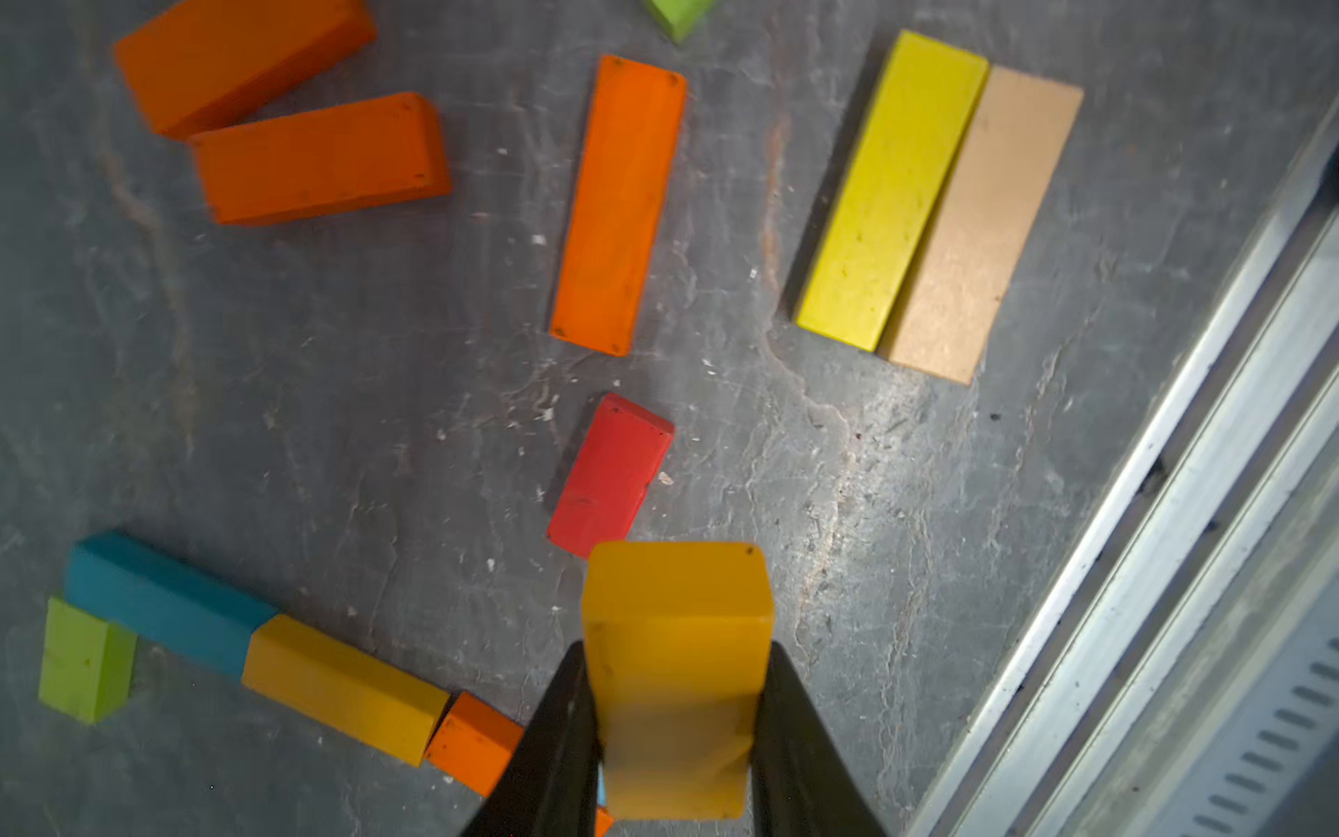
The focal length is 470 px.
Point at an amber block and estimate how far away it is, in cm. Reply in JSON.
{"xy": [677, 602], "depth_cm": 7.2}
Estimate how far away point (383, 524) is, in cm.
20.6
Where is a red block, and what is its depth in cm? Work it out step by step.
Position in the image: (609, 475)
Opposite edges: (576, 554), (642, 408)
Size in pixels = sqrt((642 - 576)^2 + (554 - 408)^2) = 160 px
Real size ≈ 6.1 cm
Distance = focal length * real size / size in pixels = 470 * 6.1 / 160 = 17.9 cm
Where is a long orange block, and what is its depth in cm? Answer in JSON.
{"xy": [616, 203], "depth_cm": 15.9}
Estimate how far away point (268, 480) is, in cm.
20.7
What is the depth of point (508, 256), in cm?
17.9
